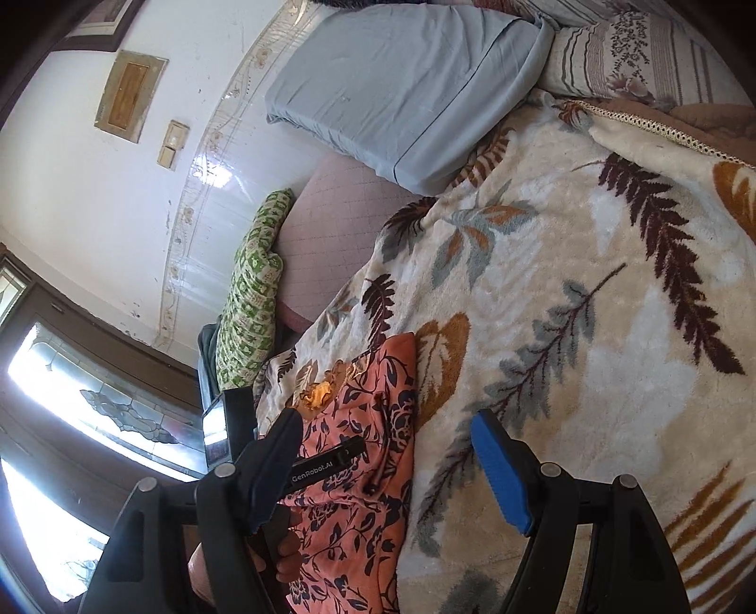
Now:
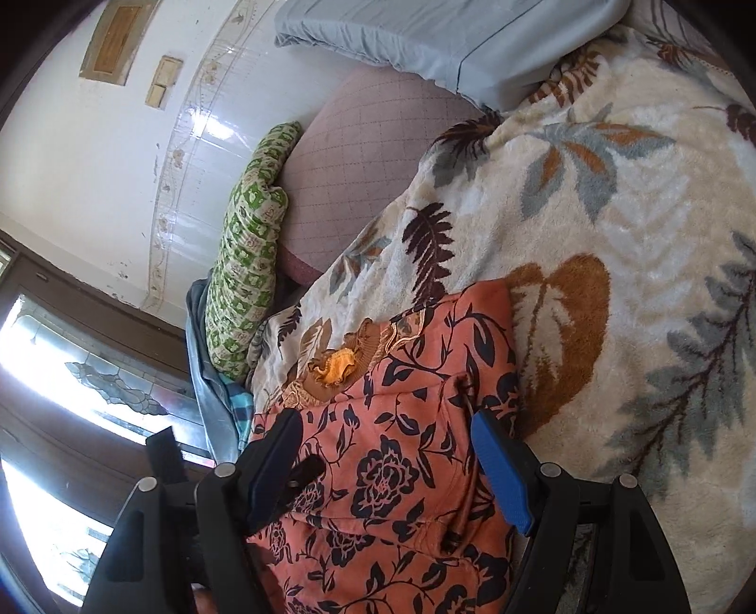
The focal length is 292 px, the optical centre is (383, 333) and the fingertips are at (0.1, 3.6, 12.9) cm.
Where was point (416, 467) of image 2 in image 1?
[360, 452]
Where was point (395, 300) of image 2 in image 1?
[357, 346]
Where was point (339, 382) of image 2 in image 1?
[320, 406]
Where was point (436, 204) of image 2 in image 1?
[385, 275]
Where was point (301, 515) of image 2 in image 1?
[291, 501]
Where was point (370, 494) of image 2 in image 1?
[333, 475]
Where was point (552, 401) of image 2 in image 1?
[433, 407]
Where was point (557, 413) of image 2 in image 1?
[435, 414]
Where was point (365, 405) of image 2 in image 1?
[332, 417]
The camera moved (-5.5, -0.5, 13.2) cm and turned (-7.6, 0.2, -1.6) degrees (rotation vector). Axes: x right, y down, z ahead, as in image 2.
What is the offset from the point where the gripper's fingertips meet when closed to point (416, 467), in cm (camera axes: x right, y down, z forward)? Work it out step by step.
Same point in image 1: (360, 452)
Lens distortion: too large to triangulate
Depth ≈ 18.8 cm
Right of the camera ≈ 2.3 cm
Down from the camera ≈ 9.4 cm
From the fingertips = (right, down, depth) − fingertips = (2.3, 9.4, 18.8) − (0.1, 3.6, 12.9) = (2.2, 5.8, 5.9) cm
Between the fingers? no
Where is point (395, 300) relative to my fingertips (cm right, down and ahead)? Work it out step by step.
Same point in image 1: (357, 346)
Lens distortion: small
Without the rotation = (357, 346) rotated by (7.6, -0.2, 1.6) degrees = (356, 306)
Parallax in x = 356 − 395 = -39 px
Pixels from centre = 356 − 383 = -27 px
Depth = (focal length × move right − pixels from centre × move ahead) ÷ parallax = (292 × (-5.5) − (-27) × 13.2) ÷ (-39) = (-1606 − (-356.4)) ÷ (-39) = -1249.6 ÷ (-39) = 32.0 cm
Right of the camera = (x − centre x) × depth ÷ focal length = (395 − 383) × 32.0 ÷ 292 = 1.3 cm
Down from the camera = (y − centre y) × depth ÷ focal length = (300 − 333) × 32.0 ÷ 292 = -3.6 cm
From the fingertips = (right, down, depth) − fingertips = (1.3, -3.6, 32.0) − (0.1, 3.6, 12.9) = (1.2, -7.2, 19.1) cm
Between the fingers? no
